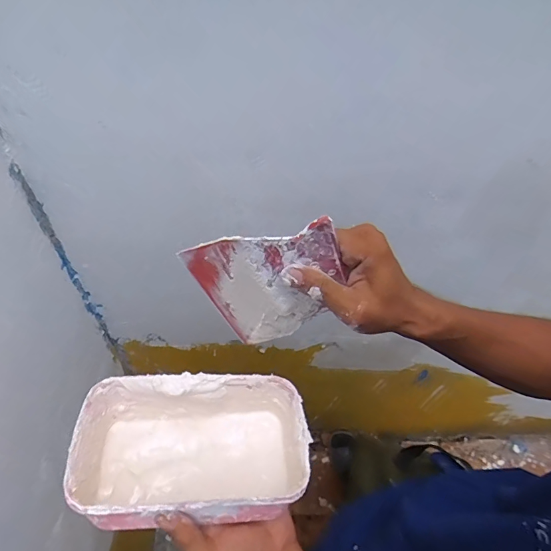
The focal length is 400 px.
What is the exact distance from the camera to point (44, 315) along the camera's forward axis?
22.48 inches

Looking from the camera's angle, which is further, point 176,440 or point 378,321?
point 176,440

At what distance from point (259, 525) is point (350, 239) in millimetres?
265

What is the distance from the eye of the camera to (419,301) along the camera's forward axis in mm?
314

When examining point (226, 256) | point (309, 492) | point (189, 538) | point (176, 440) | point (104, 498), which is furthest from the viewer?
point (309, 492)

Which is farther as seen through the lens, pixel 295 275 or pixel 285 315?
pixel 285 315

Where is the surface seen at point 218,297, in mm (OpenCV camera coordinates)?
(-44, 17, 309)

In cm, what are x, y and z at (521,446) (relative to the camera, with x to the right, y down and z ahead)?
(97.0, 67.6, 157.3)

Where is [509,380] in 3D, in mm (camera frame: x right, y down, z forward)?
(225, 102, 383)

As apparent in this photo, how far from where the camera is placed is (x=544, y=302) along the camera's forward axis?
70.7cm

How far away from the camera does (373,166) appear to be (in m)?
0.52

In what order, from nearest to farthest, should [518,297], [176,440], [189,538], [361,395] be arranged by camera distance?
[189,538] → [176,440] → [518,297] → [361,395]

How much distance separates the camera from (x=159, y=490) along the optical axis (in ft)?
1.16

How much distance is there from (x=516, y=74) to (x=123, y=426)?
52.9 centimetres

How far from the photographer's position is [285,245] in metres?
0.28

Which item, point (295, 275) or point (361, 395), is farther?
point (361, 395)

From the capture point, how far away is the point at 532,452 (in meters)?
1.59

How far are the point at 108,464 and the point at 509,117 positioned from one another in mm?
565

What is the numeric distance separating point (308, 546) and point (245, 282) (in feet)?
4.32

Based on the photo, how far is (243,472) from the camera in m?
0.37

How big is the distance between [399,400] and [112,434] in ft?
3.22

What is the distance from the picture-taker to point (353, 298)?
28.5 cm

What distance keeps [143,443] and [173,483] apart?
50 mm
